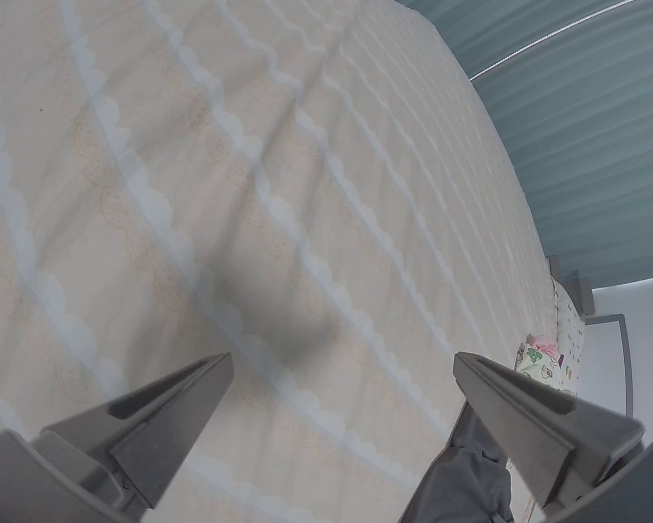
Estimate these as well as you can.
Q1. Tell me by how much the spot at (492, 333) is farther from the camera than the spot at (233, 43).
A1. ~8.2 inches

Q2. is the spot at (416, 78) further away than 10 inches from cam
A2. yes

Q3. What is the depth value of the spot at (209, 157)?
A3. ~5.7 inches

